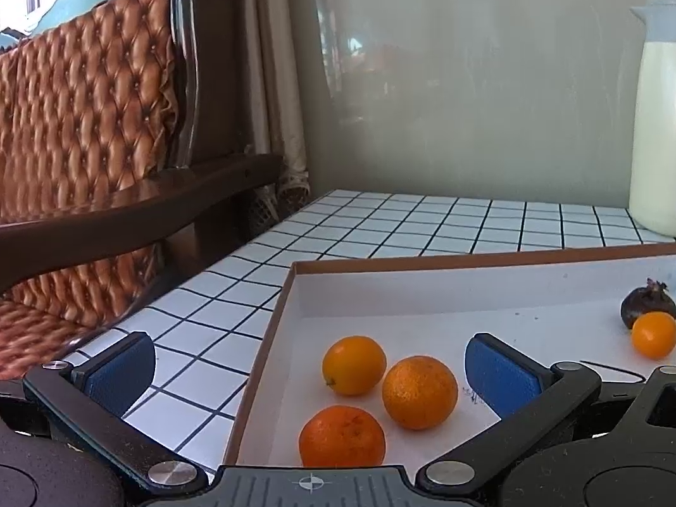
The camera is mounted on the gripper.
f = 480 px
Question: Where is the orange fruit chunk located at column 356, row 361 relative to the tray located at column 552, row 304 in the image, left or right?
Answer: Left

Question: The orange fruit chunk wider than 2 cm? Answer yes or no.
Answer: Yes

